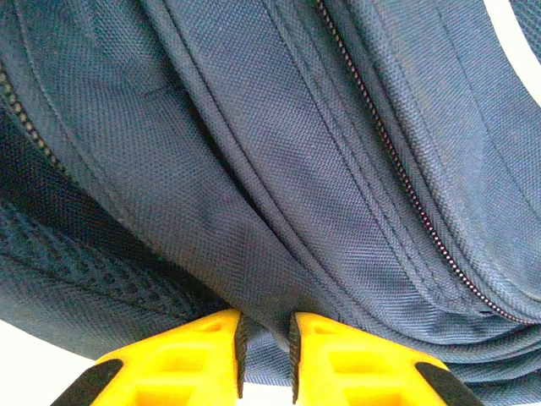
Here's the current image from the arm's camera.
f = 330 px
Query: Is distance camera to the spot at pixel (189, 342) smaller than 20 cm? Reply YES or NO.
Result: YES
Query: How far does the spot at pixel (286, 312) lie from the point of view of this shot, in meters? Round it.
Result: 0.09 m
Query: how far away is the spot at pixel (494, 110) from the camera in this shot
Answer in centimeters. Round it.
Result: 10 cm
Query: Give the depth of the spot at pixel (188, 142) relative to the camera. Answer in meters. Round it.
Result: 0.08 m
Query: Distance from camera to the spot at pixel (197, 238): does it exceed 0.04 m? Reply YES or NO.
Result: YES
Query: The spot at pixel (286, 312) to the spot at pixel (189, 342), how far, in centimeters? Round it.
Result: 3 cm
